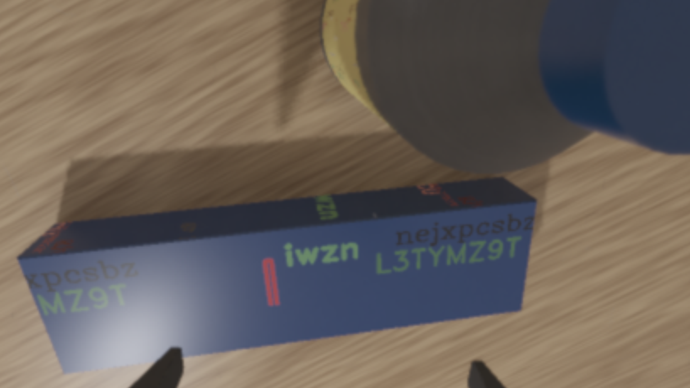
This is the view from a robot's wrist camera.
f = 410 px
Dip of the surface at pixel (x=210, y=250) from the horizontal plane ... 0°
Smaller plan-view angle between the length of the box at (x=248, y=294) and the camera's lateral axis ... 3°
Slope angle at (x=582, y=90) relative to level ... 90°
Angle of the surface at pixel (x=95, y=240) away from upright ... 1°
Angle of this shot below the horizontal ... 66°
